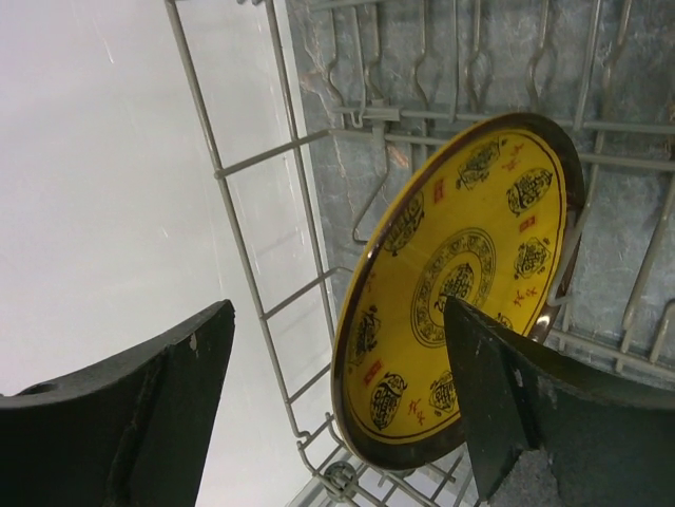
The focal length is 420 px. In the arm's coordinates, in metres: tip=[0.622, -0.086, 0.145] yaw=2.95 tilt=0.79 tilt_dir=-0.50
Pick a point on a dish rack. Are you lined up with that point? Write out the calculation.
Dish rack: at (638, 356)
Going straight down, the gripper lands at: (497, 187)
Gap right in the picture: about 0.092 m
Gap up in the picture: about -0.064 m
Picture right, in the arm's axes = (cos(yaw), sin(yaw)) = (cos(2.95), sin(2.95)) = (-0.982, 0.190)
Picture up, in the arm's axes = (-sin(yaw), cos(yaw)) = (-0.190, -0.982)
Move = gap right * picture right + gap up * picture up = 0.092 * (-0.982, 0.190) + (-0.064) * (-0.190, -0.982) = (-0.078, 0.080) m
New position = tip + move = (0.622, -0.086) + (-0.078, 0.080) = (0.544, -0.006) m
Length of the move = sqrt((-0.078)^2 + 0.080^2) = 0.112 m
Lined up (within 0.02 m)? 0.112 >= 0.02, so no
